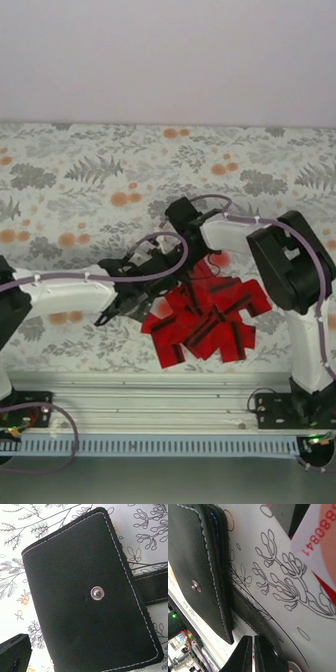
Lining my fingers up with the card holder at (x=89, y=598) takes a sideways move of 0.8 cm to the left.
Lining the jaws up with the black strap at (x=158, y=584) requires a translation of 3.7 cm to the right and 3.1 cm up.
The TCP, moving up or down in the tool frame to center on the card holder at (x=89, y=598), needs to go 2.2 cm up.
